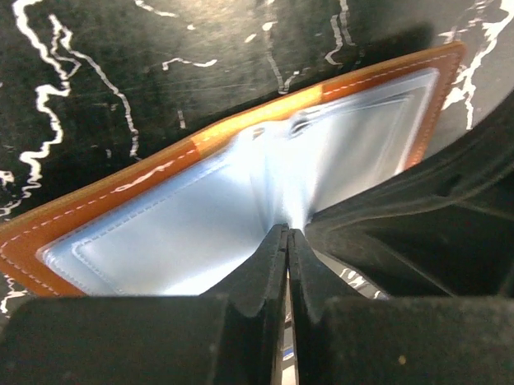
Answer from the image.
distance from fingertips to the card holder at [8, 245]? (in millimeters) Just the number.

92

